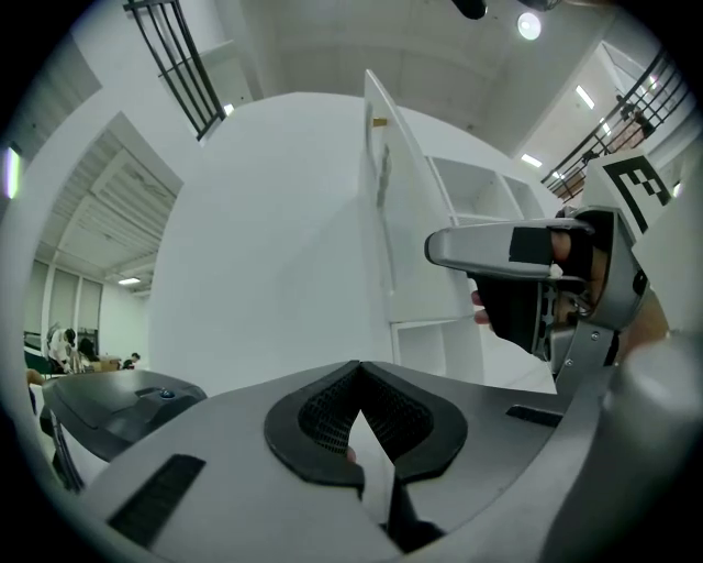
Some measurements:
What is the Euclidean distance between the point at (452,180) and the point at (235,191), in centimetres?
113.5 centimetres
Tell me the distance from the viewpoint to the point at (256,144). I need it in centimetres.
84.2 centimetres
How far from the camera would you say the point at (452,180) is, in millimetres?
665 millimetres
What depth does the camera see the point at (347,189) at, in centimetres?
72.7 centimetres
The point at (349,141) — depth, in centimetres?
82.8 centimetres
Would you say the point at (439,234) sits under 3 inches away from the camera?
no
